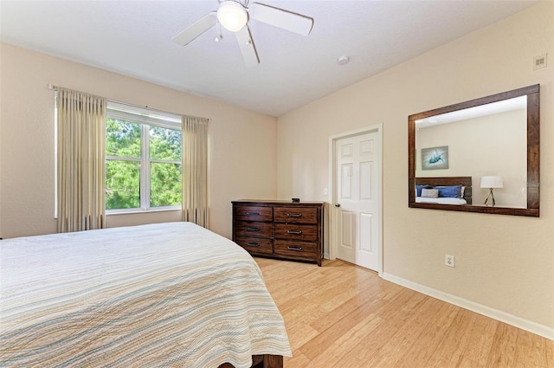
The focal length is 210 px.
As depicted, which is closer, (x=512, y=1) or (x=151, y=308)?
(x=151, y=308)

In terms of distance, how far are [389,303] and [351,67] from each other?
8.68 ft

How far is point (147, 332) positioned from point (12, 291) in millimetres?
553

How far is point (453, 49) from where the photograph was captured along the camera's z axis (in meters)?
2.08

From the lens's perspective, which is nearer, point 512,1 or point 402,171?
point 512,1

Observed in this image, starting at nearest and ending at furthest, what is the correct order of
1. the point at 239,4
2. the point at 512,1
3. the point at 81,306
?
1. the point at 81,306
2. the point at 239,4
3. the point at 512,1

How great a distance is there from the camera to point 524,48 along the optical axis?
1.71 m

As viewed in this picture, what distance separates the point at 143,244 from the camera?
147 centimetres

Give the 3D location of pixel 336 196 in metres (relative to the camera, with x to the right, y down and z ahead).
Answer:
(0.95, 0.19, 3.33)

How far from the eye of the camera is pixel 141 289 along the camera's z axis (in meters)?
0.92

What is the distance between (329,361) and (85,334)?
139 centimetres

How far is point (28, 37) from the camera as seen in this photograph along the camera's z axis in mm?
1987

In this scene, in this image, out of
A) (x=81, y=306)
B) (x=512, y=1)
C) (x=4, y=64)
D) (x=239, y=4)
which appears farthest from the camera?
(x=4, y=64)

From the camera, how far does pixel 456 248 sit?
2057 mm

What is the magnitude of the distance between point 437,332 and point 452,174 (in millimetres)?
1454

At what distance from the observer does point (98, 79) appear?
8.14 feet

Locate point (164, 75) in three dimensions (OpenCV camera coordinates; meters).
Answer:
(-1.45, -1.40, 2.68)

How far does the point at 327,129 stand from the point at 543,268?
8.64 feet

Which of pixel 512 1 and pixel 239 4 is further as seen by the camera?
pixel 512 1

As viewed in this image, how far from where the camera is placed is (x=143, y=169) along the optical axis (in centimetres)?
290

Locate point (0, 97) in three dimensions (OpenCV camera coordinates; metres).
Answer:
(-2.71, -0.85, 2.04)

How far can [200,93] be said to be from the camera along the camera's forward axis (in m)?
3.22

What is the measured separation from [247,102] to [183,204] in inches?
77.5
